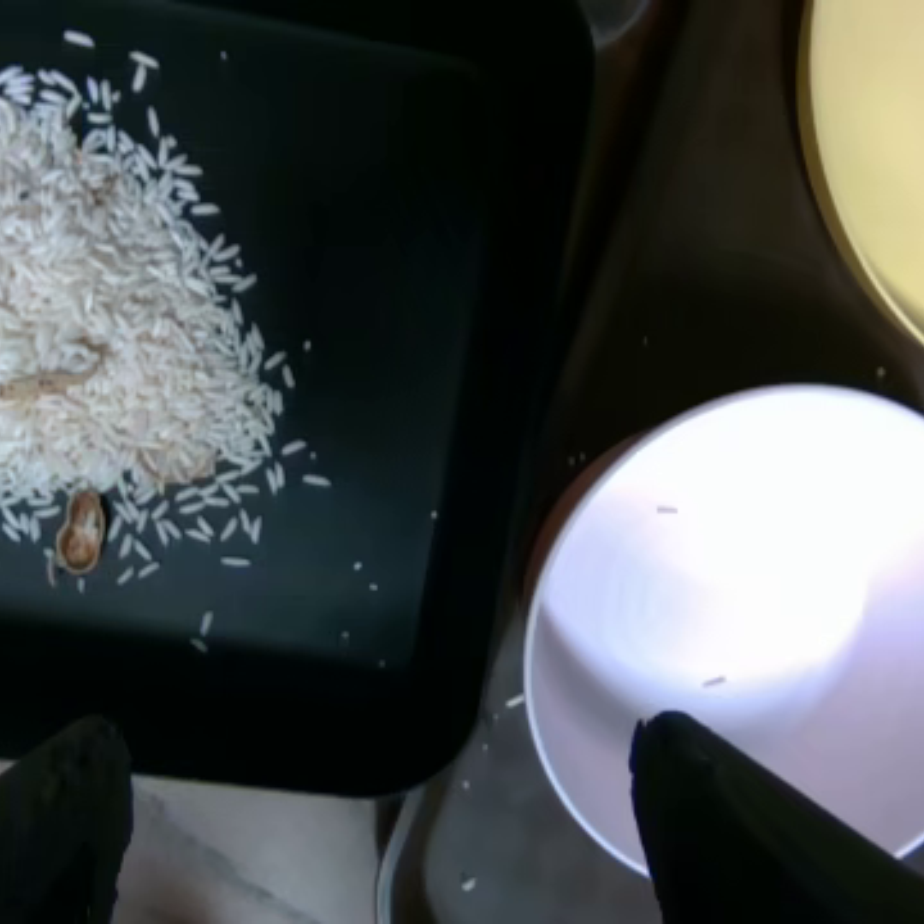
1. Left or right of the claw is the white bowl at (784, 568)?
Right.
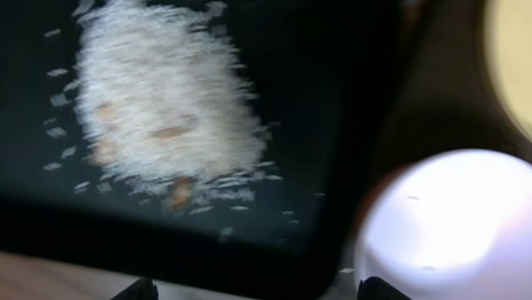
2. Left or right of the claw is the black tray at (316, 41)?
Right.
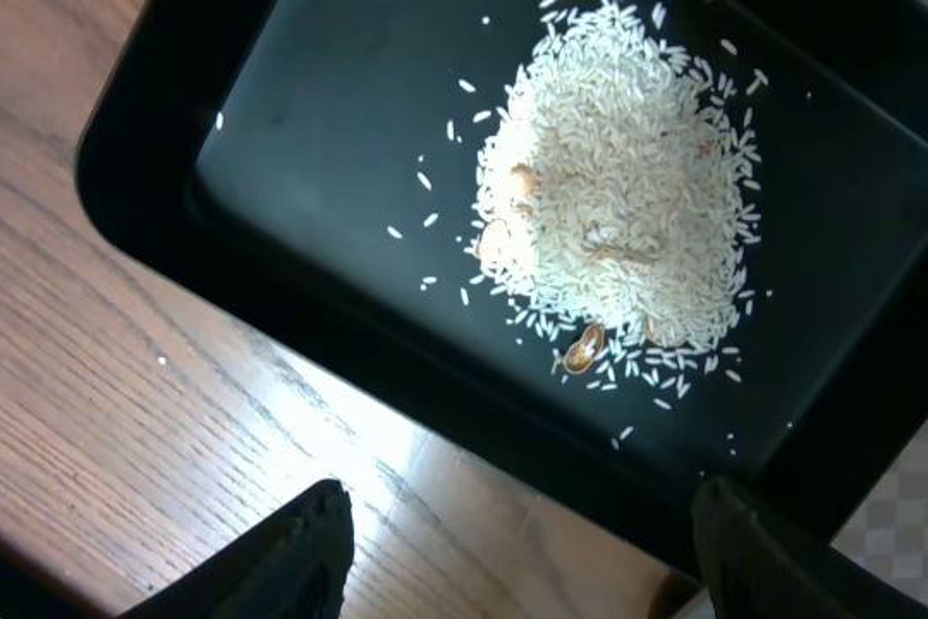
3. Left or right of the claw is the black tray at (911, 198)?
Right.
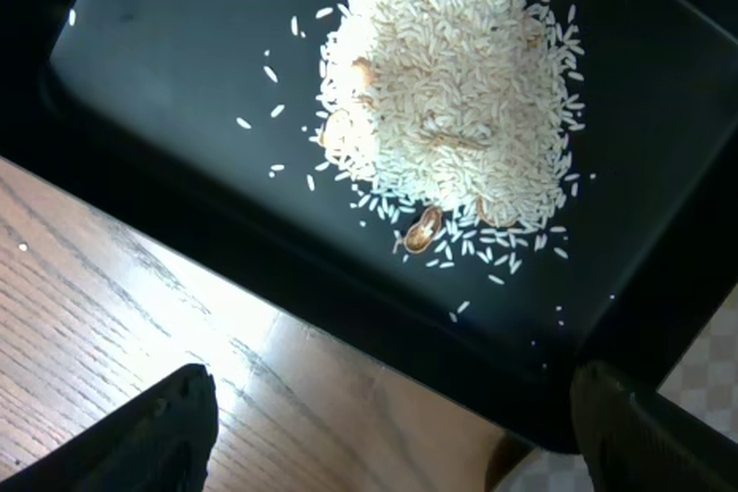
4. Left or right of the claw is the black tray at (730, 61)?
Right.
